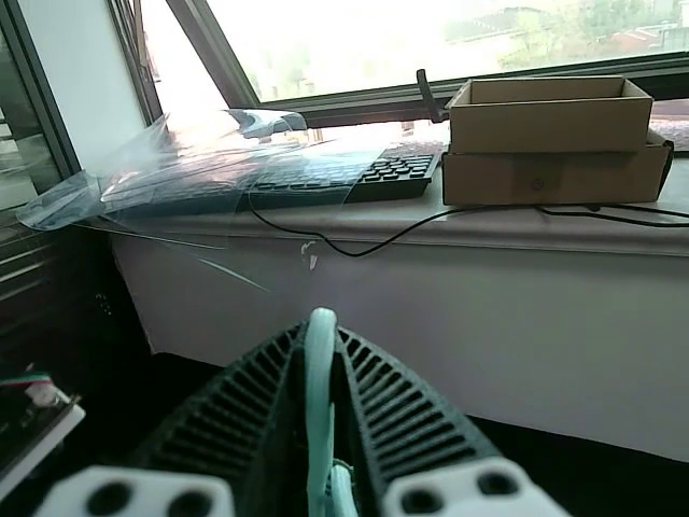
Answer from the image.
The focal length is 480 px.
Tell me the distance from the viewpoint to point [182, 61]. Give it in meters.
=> around 1.079 m
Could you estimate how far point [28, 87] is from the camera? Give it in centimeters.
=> around 76.8 cm
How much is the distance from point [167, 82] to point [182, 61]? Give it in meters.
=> around 0.072 m
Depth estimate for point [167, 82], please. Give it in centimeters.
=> around 104.2 cm
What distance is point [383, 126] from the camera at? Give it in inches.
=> around 40.5 in
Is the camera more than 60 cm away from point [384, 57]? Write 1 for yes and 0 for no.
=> 1
